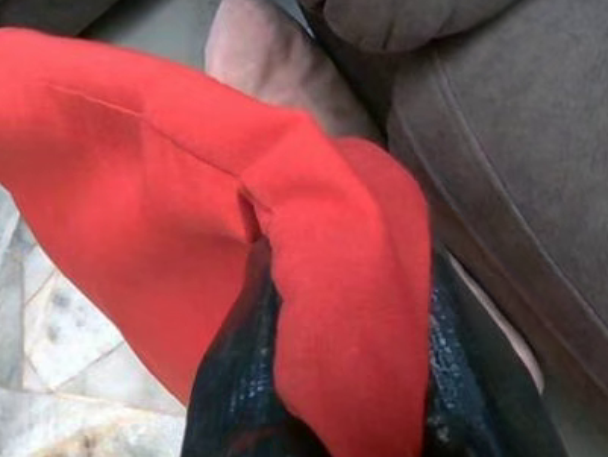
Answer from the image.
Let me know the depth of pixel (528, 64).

About 27.3 cm.

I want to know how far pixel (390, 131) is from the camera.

About 33.9 cm.

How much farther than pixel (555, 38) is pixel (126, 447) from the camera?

About 49.8 cm.

